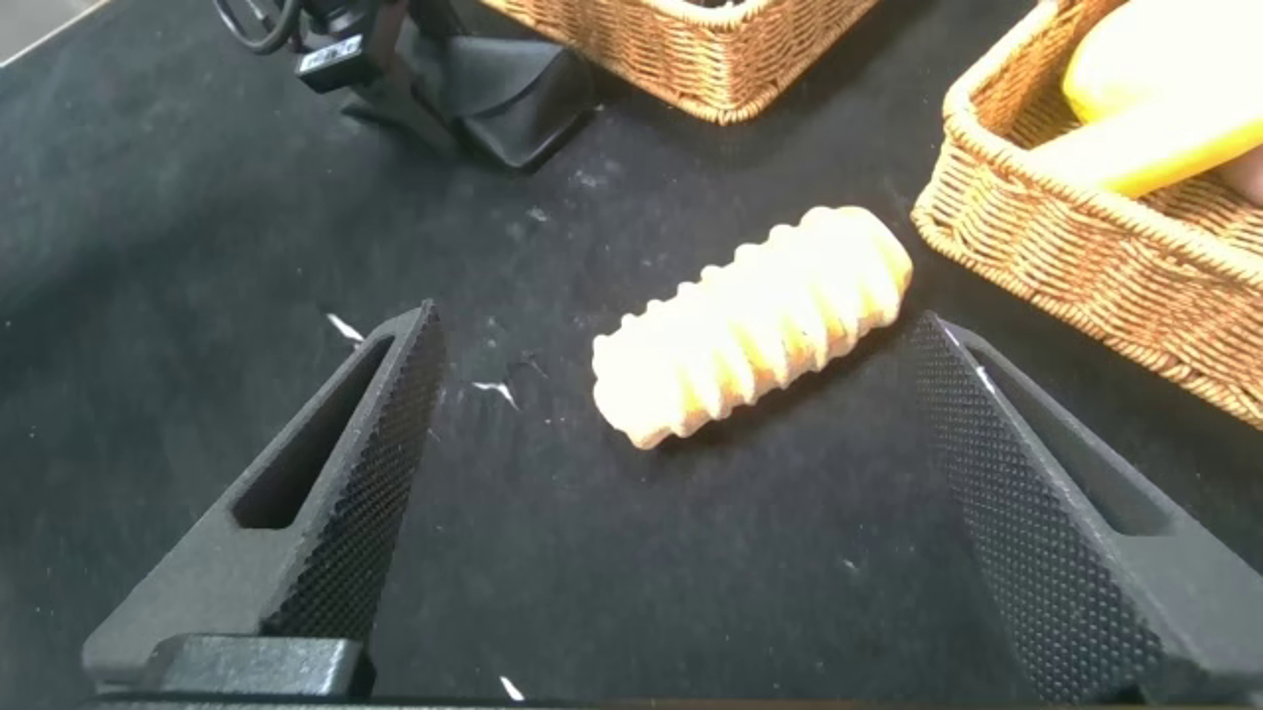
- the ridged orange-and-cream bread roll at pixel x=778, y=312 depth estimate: 26 cm
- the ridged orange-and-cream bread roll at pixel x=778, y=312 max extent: 15 cm
